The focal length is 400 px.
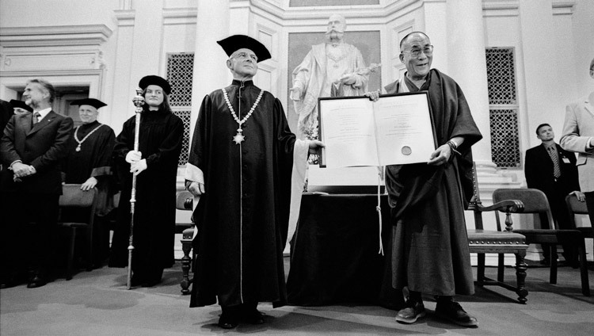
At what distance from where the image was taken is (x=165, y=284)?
155 inches

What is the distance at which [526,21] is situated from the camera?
6547mm

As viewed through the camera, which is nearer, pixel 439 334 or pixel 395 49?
pixel 439 334

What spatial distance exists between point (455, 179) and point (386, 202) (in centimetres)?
64

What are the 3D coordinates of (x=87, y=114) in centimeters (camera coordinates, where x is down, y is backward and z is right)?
(-73, -546, -287)

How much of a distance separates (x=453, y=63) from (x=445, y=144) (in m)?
4.04

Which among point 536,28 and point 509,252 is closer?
point 509,252

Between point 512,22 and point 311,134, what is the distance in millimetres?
4153

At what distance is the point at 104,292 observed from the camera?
11.4 ft

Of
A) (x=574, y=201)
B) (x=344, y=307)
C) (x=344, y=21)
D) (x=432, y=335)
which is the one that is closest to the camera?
(x=432, y=335)

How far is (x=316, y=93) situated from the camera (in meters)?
5.84

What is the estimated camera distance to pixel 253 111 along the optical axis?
104 inches

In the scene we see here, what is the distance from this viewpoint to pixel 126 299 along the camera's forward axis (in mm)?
3162

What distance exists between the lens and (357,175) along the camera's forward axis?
11.6 ft

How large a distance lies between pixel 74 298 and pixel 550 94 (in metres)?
6.99

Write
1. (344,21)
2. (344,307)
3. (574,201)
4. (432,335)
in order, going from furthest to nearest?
(344,21)
(574,201)
(344,307)
(432,335)

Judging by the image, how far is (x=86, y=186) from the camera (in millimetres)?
4523

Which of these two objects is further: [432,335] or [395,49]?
[395,49]

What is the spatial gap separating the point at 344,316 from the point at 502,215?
387cm

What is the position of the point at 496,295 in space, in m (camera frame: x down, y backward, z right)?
(1.12, -3.53, 1.76)

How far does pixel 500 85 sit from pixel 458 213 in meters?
5.08

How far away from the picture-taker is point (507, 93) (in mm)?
6664

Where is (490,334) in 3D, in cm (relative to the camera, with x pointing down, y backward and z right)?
(96, -229, 111)
